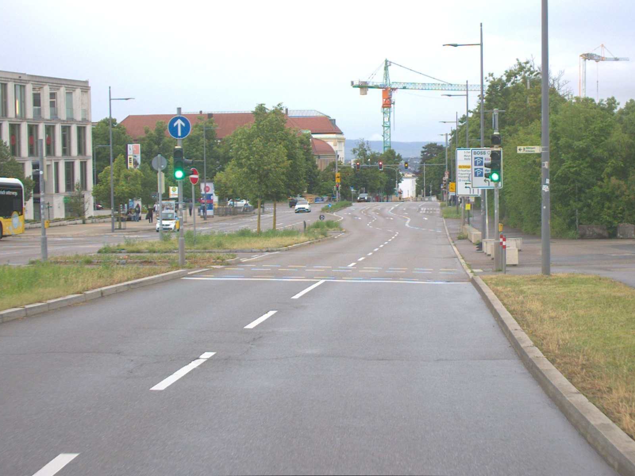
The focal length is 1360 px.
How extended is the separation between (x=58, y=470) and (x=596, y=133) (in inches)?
2507

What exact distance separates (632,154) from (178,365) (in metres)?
57.3

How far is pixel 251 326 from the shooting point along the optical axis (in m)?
17.1

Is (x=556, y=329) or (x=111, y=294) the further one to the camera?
(x=111, y=294)

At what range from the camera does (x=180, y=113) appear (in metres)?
35.1

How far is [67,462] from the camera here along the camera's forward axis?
805 centimetres

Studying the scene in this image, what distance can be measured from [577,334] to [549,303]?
5.16m

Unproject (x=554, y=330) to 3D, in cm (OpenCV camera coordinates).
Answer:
(275, 106, 1578)

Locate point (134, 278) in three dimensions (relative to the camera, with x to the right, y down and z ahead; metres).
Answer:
(-3.49, 0.76, 25.90)

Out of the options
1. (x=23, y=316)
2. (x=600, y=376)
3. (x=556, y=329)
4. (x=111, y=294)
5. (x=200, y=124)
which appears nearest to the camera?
(x=600, y=376)

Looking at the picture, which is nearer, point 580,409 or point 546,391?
point 580,409

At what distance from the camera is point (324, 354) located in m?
14.1

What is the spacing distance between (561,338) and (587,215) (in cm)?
5519

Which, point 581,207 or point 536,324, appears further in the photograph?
point 581,207

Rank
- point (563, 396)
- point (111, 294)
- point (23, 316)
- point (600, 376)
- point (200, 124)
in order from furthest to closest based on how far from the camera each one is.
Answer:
1. point (200, 124)
2. point (111, 294)
3. point (23, 316)
4. point (600, 376)
5. point (563, 396)

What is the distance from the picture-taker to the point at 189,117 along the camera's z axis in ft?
116

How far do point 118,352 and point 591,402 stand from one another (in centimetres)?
568

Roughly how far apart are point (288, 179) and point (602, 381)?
57425 millimetres

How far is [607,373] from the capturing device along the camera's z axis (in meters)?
11.9

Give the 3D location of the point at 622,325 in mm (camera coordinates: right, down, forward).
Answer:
(3595, 1026, 16025)

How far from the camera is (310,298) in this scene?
73.9ft

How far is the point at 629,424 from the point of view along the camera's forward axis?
361 inches

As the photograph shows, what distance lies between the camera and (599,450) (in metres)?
8.78
